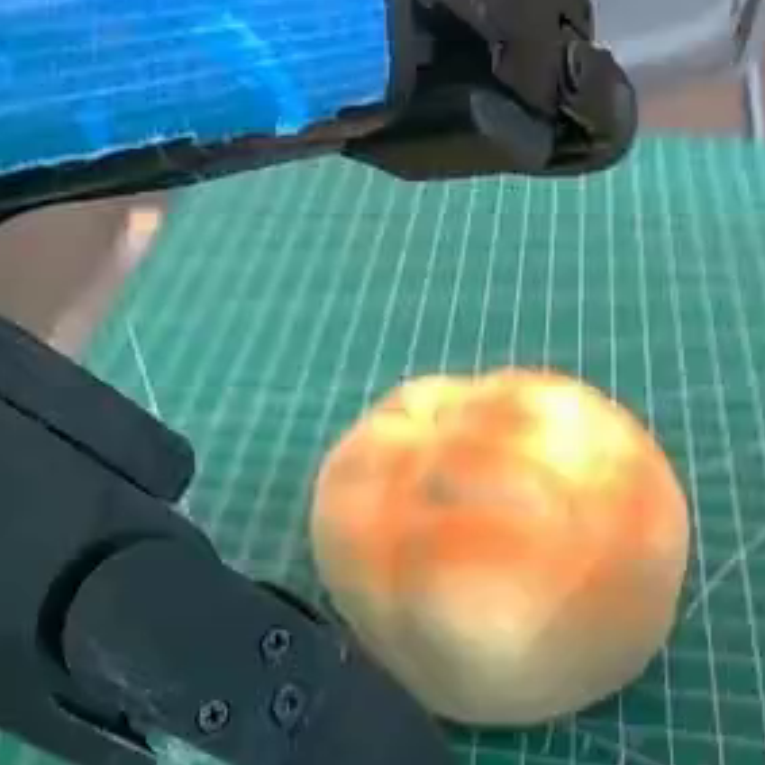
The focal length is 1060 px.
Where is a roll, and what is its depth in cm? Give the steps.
Location: (509, 539)
Edges: (390, 393), (623, 684)
Size in pixels = sqrt((623 - 390)^2 + (684 - 393)^2) = 373 px
Real size ≈ 7.3 cm
Depth = focal length * real size / size in pixels = 1060 * 7.3 / 373 = 20.7 cm
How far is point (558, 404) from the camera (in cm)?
21.5
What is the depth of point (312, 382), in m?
0.293
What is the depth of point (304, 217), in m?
0.362
